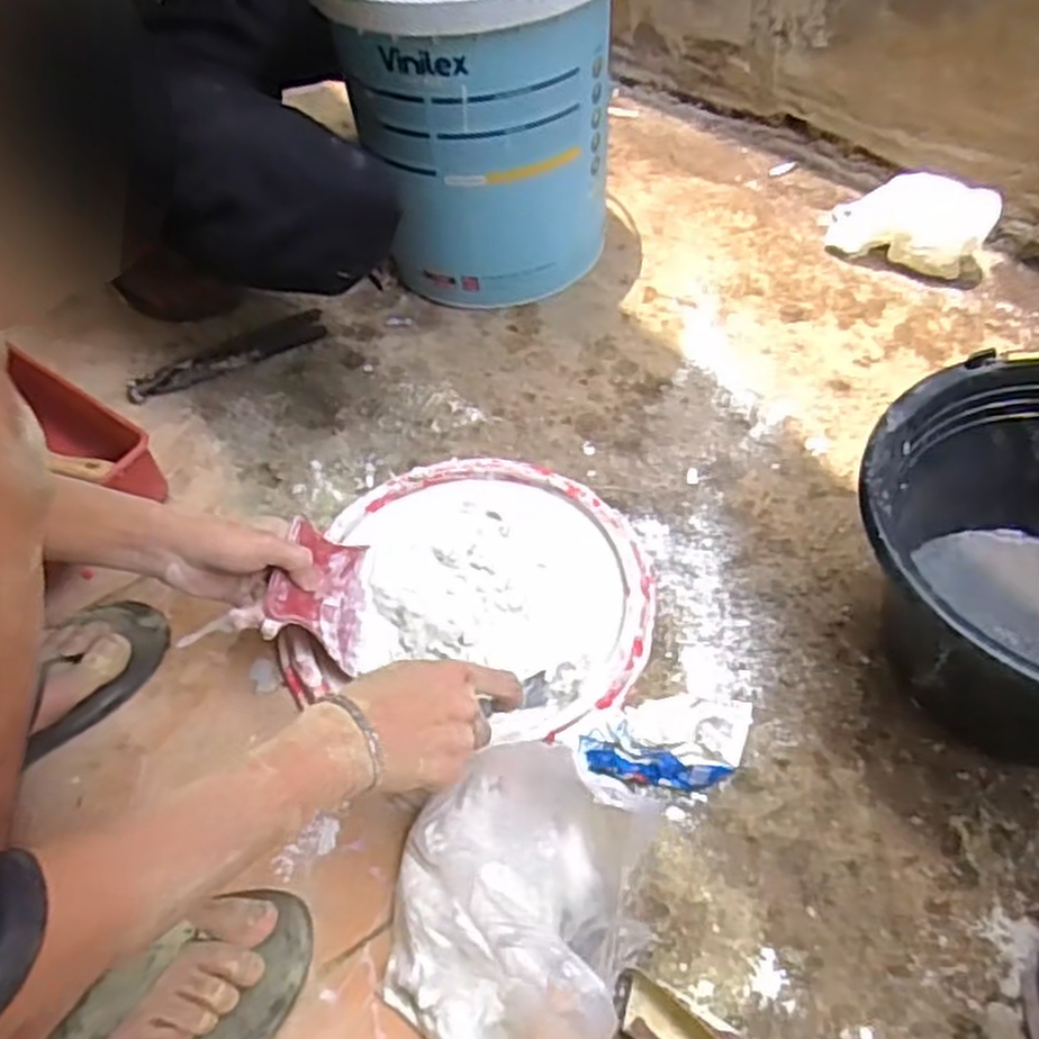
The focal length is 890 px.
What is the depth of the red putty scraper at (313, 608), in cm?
72.4
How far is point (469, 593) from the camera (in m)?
0.74
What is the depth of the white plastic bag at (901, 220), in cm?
100.8
